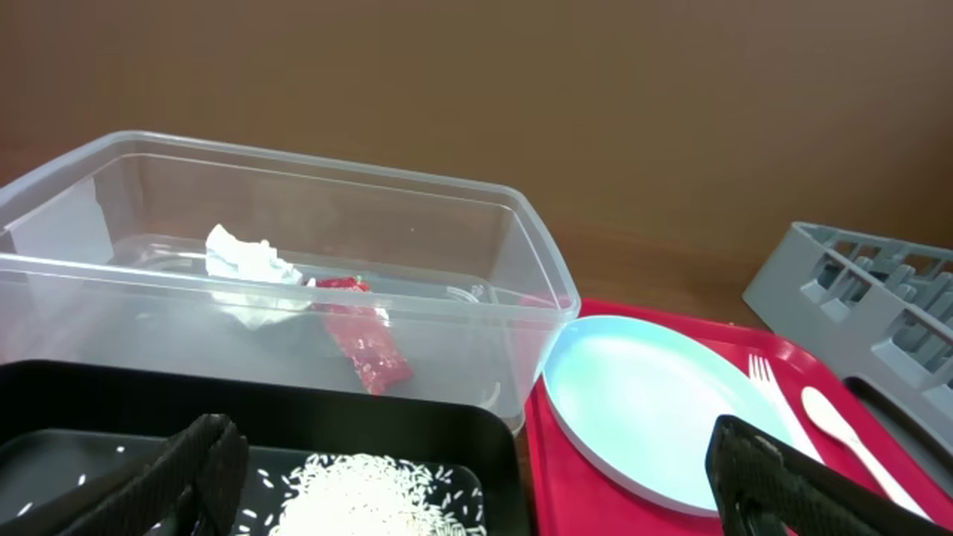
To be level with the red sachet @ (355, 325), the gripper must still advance 14.3 centimeters.
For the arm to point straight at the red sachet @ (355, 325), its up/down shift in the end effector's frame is 6.5 centimeters down.
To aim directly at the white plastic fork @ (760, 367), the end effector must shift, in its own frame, down.
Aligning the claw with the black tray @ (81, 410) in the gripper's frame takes 20.5 centimeters to the left and 10.2 centimeters down.
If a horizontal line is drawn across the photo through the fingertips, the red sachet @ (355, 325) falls above it.
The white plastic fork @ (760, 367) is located 42.8 centimeters from the end effector's fingertips.
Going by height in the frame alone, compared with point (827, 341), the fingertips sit lower.
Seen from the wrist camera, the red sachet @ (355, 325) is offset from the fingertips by 6.4 centimeters to the left.
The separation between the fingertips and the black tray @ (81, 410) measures 25.7 centimeters.
